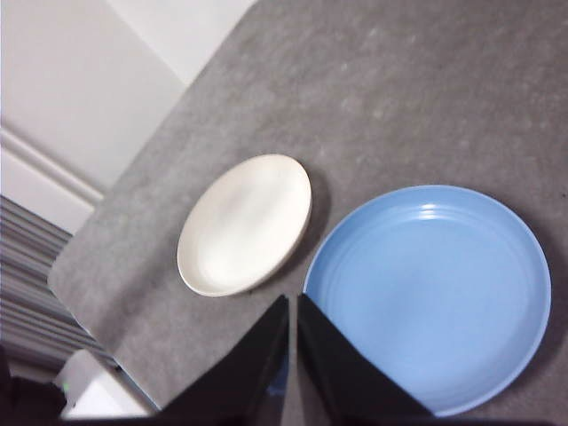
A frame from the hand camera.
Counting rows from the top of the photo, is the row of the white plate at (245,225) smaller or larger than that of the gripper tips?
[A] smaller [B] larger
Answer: [A] smaller
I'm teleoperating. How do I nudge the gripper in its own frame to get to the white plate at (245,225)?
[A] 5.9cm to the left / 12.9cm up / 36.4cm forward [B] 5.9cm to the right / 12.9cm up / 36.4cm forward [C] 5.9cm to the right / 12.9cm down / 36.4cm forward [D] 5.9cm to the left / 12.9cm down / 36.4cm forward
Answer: [D] 5.9cm to the left / 12.9cm down / 36.4cm forward
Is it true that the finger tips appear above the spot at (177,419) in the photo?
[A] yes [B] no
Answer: [A] yes
